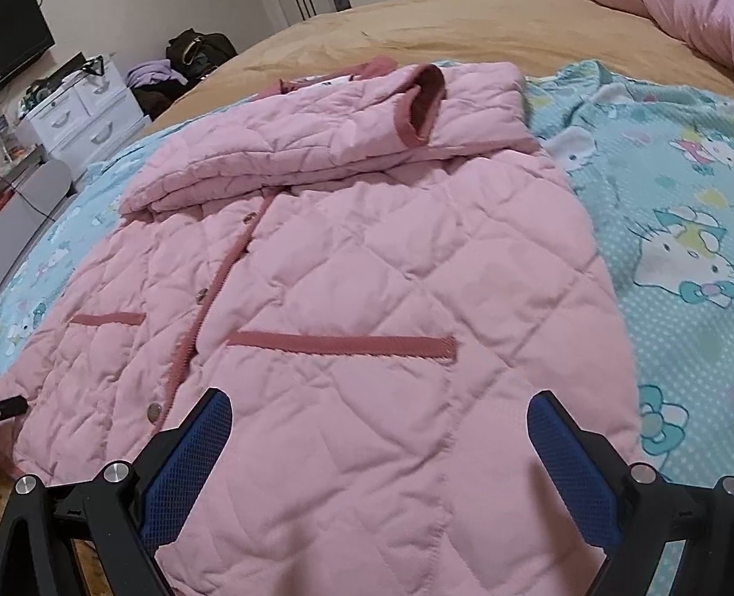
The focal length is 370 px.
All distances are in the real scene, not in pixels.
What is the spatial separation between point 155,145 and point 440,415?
2.721 feet

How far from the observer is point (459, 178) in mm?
271

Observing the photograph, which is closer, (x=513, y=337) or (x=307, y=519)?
(x=307, y=519)

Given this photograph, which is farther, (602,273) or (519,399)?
(602,273)

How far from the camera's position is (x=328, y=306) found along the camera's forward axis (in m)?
0.220

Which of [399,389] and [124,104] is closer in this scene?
[399,389]

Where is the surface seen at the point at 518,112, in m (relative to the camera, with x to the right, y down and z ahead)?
(0.142, -0.175, 0.299)

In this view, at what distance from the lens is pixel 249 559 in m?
0.131

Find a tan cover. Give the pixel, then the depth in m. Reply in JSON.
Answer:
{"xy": [504, 22], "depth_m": 0.689}

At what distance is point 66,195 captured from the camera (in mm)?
1153

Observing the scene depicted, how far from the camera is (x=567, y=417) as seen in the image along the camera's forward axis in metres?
0.089

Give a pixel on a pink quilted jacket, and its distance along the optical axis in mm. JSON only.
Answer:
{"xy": [359, 318], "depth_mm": 206}

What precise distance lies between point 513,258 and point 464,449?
112 mm

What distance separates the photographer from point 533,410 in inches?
4.13

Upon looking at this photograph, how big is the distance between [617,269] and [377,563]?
216mm

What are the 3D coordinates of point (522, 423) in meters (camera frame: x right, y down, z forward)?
(0.065, 0.053, 0.140)

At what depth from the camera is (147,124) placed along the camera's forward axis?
4.889 ft

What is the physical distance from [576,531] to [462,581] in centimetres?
4.7

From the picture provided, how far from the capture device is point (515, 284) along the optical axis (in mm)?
187
